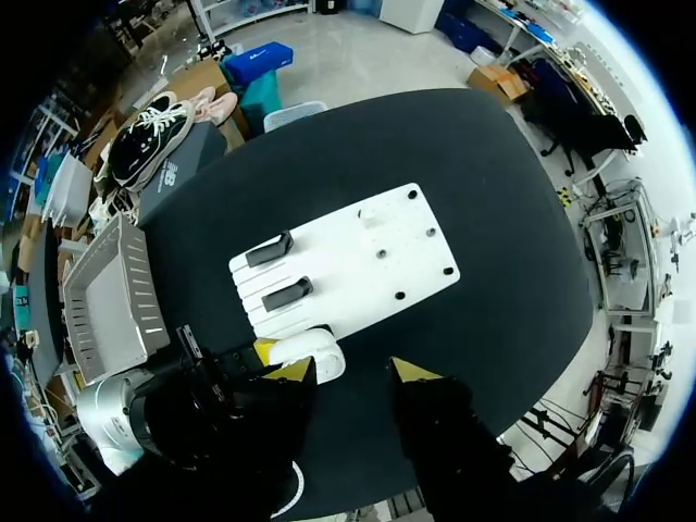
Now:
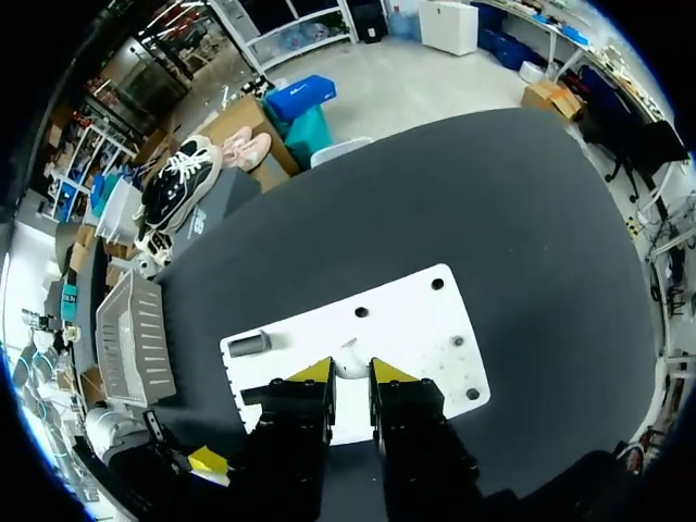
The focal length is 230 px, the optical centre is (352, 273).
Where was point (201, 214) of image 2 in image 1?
[172, 167]
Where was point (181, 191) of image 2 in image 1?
[154, 144]
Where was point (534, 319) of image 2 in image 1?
[479, 225]
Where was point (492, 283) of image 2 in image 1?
[447, 199]
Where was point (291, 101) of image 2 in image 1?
[250, 65]
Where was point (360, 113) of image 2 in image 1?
[309, 80]
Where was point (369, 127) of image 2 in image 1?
[319, 93]
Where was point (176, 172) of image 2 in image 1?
[149, 126]
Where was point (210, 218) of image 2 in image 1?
[182, 169]
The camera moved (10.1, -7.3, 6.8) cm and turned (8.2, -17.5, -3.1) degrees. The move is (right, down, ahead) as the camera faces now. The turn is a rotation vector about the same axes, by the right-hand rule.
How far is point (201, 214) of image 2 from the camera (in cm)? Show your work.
Match in image 1: (172, 167)
Lens distortion: too large to triangulate
Depth by eye ≈ 51.4 cm
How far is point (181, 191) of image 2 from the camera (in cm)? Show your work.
Match in image 1: (154, 144)
Lens distortion: too large to triangulate
Depth by eye ≈ 45.5 cm
